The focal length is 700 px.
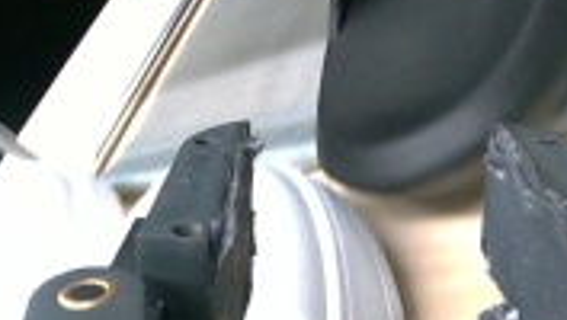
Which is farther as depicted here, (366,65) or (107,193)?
(107,193)

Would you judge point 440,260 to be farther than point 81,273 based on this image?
Yes

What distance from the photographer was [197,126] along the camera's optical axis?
0.35 m

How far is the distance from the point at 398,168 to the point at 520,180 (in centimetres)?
9.1

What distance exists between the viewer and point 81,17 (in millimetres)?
1435

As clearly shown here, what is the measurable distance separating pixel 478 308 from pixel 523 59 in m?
0.07

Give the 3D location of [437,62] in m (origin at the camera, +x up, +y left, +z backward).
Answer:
(0.027, -0.043, -0.191)

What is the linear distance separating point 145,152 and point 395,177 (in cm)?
21.4

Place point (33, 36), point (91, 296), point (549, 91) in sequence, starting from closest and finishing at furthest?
point (91, 296)
point (549, 91)
point (33, 36)

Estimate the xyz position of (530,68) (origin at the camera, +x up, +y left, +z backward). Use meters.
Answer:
(0.023, -0.061, -0.168)

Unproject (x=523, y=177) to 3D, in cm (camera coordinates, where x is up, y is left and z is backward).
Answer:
(-0.2, -3.2, -9.1)

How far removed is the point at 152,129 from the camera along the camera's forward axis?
0.38 metres

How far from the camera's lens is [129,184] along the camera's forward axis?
13.77 inches

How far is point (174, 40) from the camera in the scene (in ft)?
1.45

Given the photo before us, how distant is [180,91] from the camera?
1.264 feet

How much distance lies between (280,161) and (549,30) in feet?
0.41

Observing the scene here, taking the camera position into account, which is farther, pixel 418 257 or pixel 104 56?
pixel 104 56

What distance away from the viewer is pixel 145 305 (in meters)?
0.07

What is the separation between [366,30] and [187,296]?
0.17m

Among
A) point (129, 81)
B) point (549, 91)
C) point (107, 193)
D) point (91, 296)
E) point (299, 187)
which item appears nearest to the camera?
point (91, 296)

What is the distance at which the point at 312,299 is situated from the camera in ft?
0.55

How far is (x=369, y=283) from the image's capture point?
0.600 ft

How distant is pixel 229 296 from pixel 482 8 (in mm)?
139
